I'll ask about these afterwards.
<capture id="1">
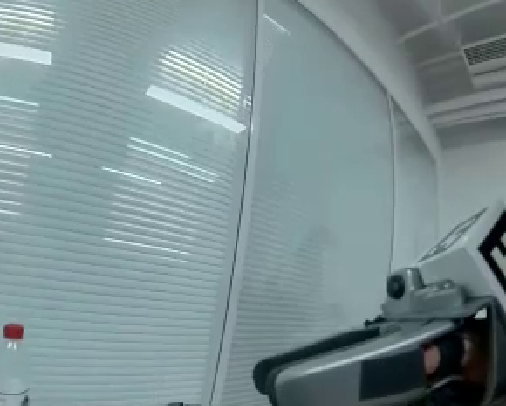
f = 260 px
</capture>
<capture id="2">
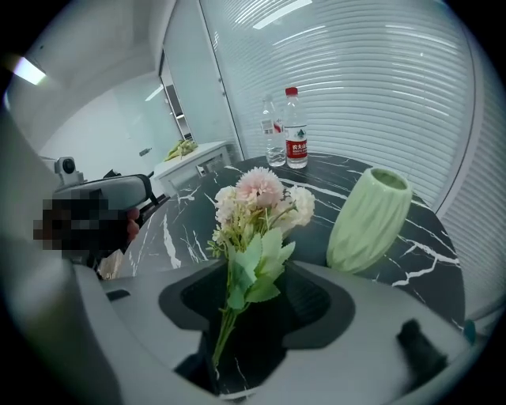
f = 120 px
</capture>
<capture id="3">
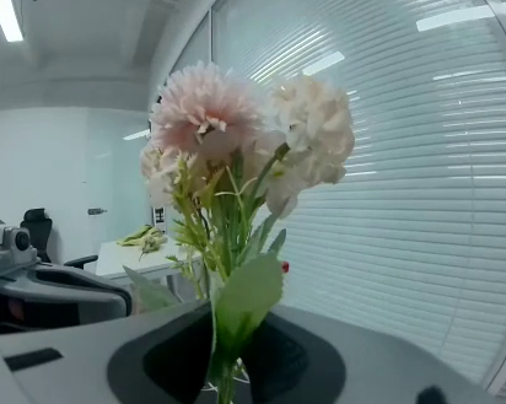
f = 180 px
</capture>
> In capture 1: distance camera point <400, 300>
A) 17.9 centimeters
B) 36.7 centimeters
A
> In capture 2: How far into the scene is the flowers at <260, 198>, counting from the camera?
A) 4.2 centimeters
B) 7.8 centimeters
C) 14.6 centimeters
C
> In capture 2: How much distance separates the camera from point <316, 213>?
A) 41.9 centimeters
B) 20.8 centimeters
B
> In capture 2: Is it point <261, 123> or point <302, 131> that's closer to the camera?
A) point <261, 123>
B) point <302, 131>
B
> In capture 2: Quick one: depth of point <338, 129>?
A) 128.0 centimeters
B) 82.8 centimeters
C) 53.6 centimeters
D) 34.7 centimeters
D
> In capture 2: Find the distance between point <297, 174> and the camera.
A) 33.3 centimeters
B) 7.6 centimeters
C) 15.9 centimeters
A
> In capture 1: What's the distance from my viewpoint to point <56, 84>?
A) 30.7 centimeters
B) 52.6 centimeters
B
